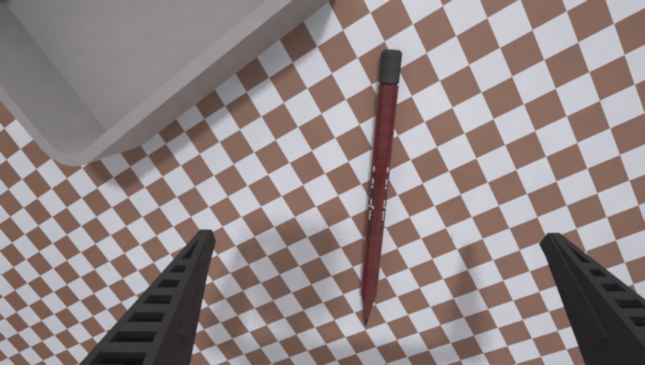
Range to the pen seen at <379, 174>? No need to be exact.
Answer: 137 millimeters
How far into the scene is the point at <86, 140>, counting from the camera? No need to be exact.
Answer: 141 millimeters
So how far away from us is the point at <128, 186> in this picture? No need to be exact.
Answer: 165 millimeters
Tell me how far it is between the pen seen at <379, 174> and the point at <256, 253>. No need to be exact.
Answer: 73 millimeters
